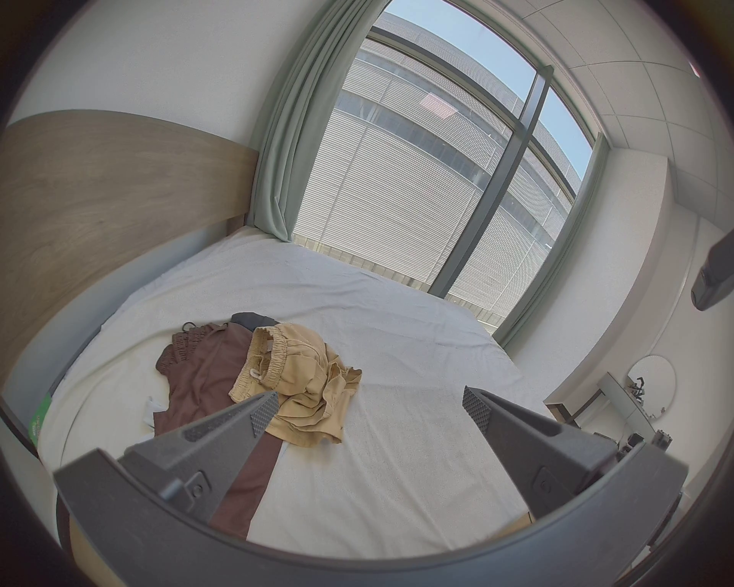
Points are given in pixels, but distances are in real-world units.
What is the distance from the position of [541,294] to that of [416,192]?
1.635m

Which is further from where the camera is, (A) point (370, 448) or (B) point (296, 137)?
(B) point (296, 137)

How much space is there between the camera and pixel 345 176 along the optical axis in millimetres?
1201

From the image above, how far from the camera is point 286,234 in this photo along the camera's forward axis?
1222 millimetres

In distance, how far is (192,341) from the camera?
35.5 centimetres

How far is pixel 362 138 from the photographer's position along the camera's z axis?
1.090m

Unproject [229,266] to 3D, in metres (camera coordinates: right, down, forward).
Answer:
(-0.560, -0.110, 0.708)

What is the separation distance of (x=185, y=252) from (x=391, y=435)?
100.0 centimetres

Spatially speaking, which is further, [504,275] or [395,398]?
[504,275]

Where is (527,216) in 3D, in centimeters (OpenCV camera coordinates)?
(147.4, -70.7, 143.3)

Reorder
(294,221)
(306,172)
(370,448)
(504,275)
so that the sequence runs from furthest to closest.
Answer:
(504,275) → (294,221) → (306,172) → (370,448)

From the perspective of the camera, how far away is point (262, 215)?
1.075m

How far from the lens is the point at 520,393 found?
83.5 cm

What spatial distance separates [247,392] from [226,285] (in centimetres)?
45.1

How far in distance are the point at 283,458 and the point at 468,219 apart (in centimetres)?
184.1

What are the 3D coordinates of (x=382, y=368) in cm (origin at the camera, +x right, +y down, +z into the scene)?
(5.1, 24.9, 63.0)

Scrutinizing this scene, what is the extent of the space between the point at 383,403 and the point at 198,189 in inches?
39.63

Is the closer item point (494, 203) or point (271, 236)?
point (271, 236)

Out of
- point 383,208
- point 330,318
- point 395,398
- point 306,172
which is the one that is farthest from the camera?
point 383,208

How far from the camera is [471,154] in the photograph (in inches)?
48.52

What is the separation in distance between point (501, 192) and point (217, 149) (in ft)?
5.989

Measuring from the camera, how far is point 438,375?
71.9 centimetres

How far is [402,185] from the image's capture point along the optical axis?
4.239ft
